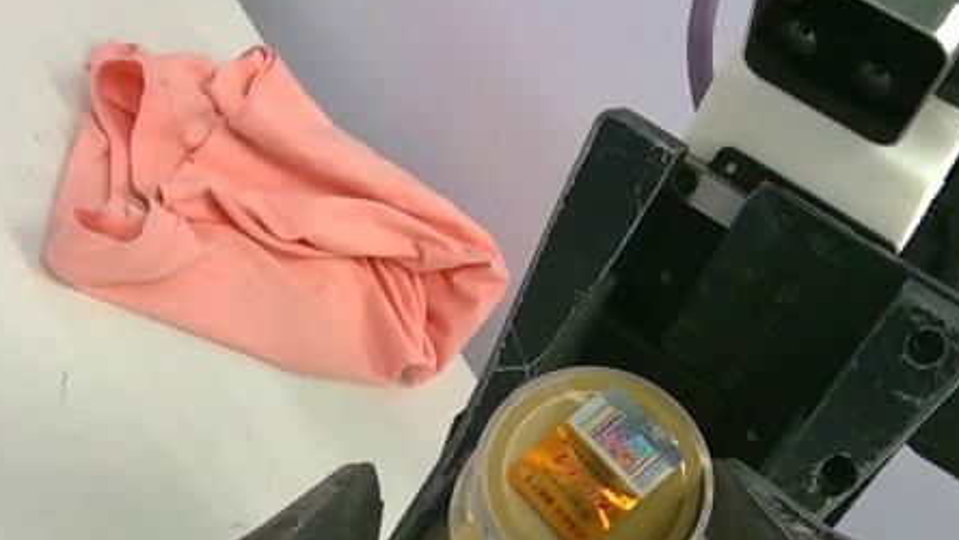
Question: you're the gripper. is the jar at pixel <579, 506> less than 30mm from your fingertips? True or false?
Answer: True

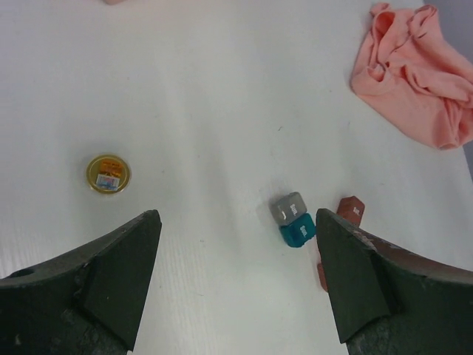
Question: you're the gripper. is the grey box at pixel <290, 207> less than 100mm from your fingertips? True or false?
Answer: False

